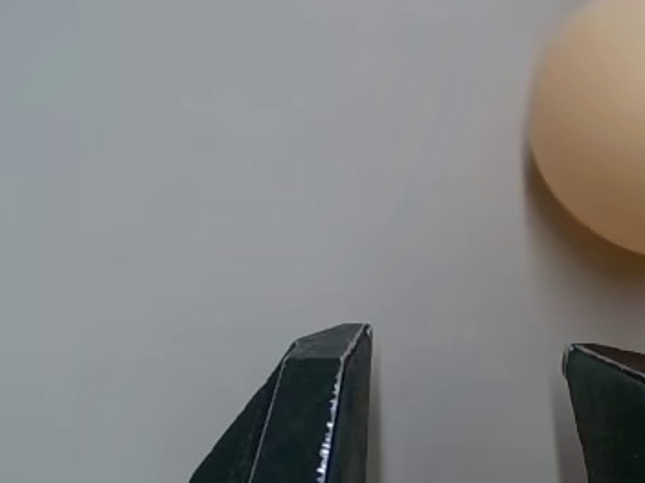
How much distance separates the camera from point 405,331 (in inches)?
4.49

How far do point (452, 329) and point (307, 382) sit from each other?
45mm

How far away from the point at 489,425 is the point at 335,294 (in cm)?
3.2

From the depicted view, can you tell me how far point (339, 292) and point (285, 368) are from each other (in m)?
0.038

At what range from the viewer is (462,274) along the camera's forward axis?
120 mm

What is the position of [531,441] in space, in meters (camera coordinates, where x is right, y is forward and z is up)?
(0.032, 0.106, -0.031)

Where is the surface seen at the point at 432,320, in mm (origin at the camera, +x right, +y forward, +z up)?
(18, 115, -13)

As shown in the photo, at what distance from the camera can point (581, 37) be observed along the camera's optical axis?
0.352 ft

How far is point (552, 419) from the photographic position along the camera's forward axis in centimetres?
10.8

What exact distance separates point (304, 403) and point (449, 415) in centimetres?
4.1

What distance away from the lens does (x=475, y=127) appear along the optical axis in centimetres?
13.4

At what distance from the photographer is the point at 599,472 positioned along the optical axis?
8.6cm

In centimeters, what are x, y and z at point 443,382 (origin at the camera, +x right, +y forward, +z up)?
(1.9, 11.0, -2.2)

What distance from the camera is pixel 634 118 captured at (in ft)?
0.319

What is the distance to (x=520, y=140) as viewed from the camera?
0.133 m

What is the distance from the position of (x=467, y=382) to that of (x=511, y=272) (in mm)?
22

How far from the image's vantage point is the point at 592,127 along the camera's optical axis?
0.101 metres
